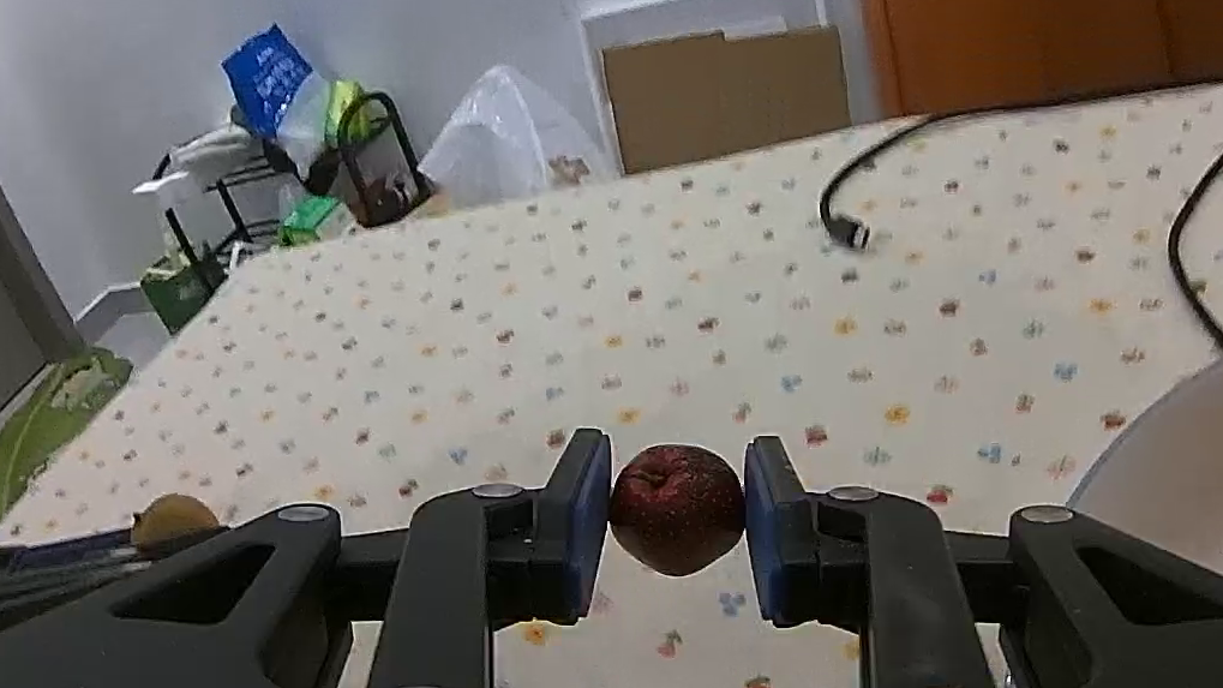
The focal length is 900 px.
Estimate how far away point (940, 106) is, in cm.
45.5
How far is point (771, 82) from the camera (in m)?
1.615
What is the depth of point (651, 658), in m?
0.212
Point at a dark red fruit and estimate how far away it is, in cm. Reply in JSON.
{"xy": [673, 498], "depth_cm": 11.8}
